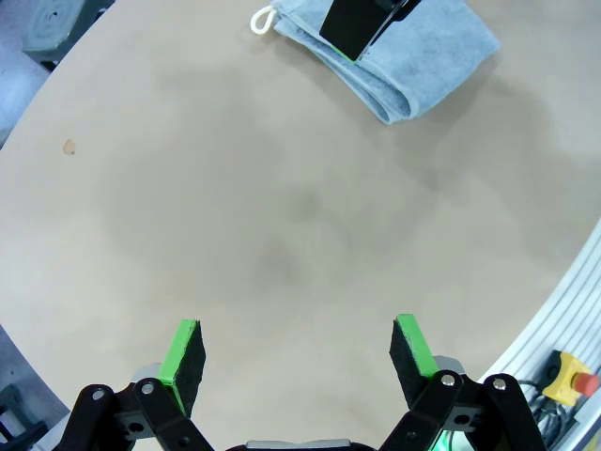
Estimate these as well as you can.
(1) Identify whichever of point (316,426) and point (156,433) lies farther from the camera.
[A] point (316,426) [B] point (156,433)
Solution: A
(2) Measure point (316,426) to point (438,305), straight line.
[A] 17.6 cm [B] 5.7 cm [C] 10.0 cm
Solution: A
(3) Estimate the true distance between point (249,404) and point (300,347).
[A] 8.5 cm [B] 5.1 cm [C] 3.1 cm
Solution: A
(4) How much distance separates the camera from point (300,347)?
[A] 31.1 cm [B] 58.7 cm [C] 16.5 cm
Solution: A
